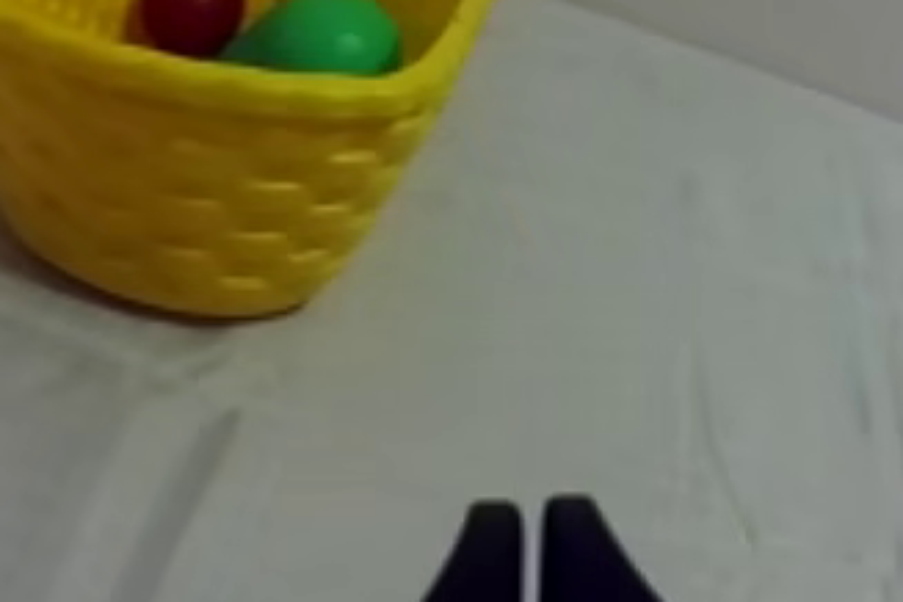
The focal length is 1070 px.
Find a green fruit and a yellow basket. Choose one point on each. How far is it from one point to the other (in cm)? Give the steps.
Green fruit: pixel (324, 31), depth ≈ 41.1 cm
Yellow basket: pixel (189, 175), depth ≈ 30.3 cm
Offset in the image plane ≈ 6.8 cm
Depth offset = 41.1 − 30.3 = 10.8 cm
Straight-line distance = √(offset in the image plane² + depth offset²) = √(6.8² + 10.8²) = 12.8 cm
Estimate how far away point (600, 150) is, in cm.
52.2
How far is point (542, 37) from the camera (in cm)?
59.7
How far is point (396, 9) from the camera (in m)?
0.470
